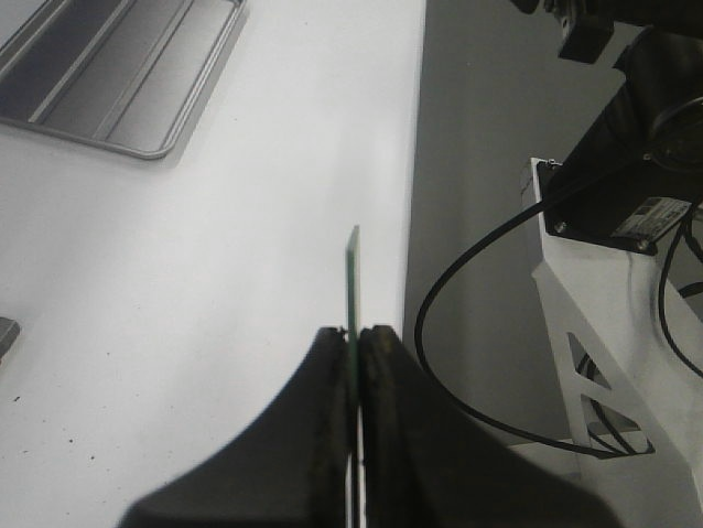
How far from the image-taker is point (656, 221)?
16.23 inches

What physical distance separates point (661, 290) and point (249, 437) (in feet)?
1.378

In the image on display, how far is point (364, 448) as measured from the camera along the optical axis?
0.106m

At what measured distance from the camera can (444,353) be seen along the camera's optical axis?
1.254 meters

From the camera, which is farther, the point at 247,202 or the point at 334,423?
the point at 247,202

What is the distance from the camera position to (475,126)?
1733mm

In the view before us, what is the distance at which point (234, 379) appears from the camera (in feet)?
1.019

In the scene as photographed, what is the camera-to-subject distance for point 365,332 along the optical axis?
0.122m

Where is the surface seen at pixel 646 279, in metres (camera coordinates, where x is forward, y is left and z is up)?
(0.432, -0.233, -0.012)

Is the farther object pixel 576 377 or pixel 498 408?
pixel 498 408

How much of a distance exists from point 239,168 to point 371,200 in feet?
0.334

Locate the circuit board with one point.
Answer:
(352, 277)

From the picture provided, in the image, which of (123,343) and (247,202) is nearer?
(123,343)

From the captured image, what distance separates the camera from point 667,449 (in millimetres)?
379

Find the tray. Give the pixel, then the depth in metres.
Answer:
[121, 72], 0.423 metres

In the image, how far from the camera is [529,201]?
463 mm

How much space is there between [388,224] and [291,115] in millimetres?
129

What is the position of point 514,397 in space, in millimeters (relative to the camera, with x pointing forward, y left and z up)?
(1219, -361, -295)

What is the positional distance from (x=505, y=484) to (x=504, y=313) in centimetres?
133.9
